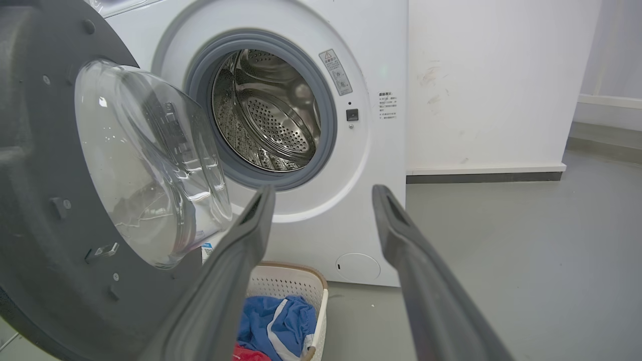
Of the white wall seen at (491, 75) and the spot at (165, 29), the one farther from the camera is the white wall seen at (491, 75).
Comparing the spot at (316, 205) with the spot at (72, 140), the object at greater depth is the spot at (316, 205).
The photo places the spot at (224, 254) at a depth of 7.7 cm.
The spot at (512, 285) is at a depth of 62.3 cm.
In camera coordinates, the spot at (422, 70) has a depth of 90.9 cm.
